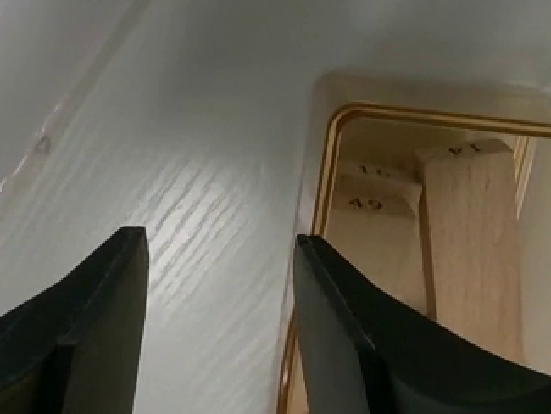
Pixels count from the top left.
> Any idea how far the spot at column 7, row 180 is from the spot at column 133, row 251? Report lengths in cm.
9.6 centimetres.
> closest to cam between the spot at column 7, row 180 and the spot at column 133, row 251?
The spot at column 133, row 251.
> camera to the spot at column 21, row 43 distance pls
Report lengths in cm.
19.0 centimetres.
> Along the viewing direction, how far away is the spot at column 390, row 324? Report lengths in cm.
9.7 centimetres.
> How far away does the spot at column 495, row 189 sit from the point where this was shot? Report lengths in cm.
18.9 centimetres.
